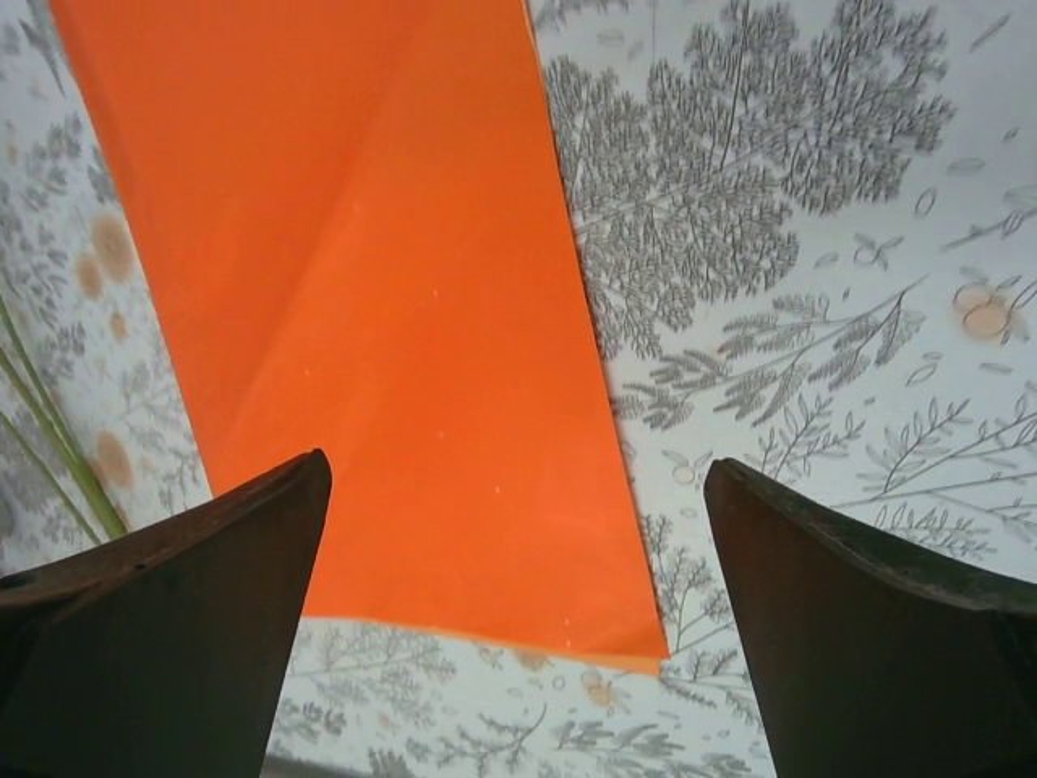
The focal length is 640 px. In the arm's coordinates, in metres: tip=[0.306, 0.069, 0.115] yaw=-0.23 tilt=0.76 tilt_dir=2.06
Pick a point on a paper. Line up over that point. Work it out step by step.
Paper: pixel (336, 170)
Where the gripper would land: (666, 363)
Offset right in the picture ≈ -0.154 m
Offset up in the picture ≈ 0.066 m
Picture right, in the arm's axes = (cos(yaw), sin(yaw)) = (cos(-0.23), sin(-0.23)) = (0.974, -0.228)
Picture up, in the arm's axes = (-sin(yaw), cos(yaw)) = (0.228, 0.974)
Move = offset right · picture right + offset up · picture up = -0.154 · (0.974, -0.228) + 0.066 · (0.228, 0.974) = (-0.135, 0.099) m
Goal = tip + move = (0.306, 0.069) + (-0.135, 0.099) = (0.171, 0.168) m
Length of the move = √((-0.135)² + 0.099²) = 0.167 m
Already lined up (within 0.02 m)? 0.167 ≥ 0.02, so no
